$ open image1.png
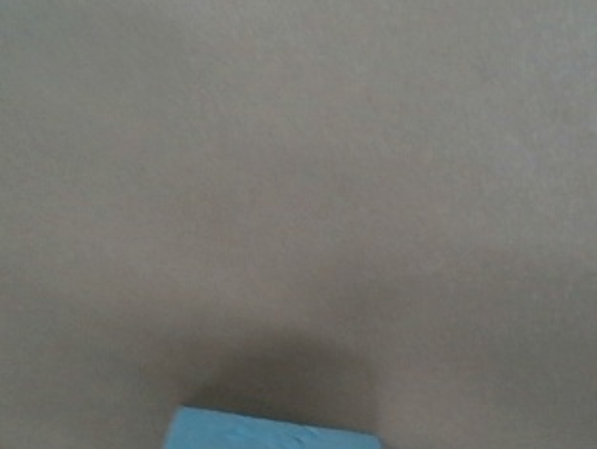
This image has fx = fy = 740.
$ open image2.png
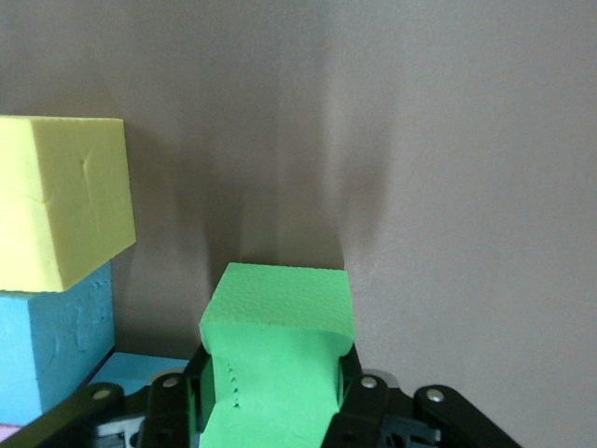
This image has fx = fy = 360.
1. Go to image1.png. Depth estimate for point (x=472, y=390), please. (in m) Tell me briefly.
Around 0.215 meters.
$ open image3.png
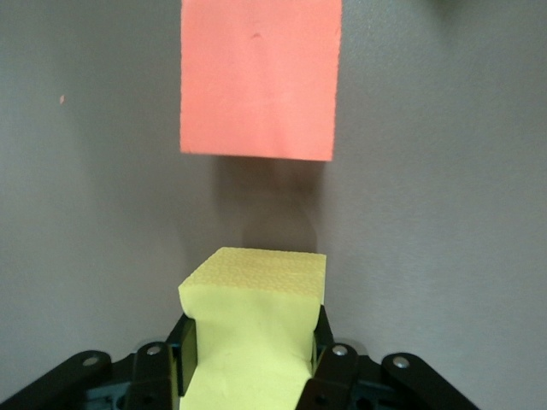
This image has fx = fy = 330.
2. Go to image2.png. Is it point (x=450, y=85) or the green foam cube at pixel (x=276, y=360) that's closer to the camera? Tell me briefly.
the green foam cube at pixel (x=276, y=360)
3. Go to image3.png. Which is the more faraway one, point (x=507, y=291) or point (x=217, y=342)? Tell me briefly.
I'd go with point (x=507, y=291).
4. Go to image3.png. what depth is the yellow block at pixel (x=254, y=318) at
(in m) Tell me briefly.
The camera is 0.129 meters from the yellow block at pixel (x=254, y=318).
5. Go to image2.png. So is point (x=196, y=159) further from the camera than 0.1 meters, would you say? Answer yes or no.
Yes
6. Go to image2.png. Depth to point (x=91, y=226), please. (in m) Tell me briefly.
I'd estimate 0.148 meters.
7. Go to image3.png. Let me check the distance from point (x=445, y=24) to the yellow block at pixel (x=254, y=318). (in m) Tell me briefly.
Roughly 0.173 meters in a straight line.
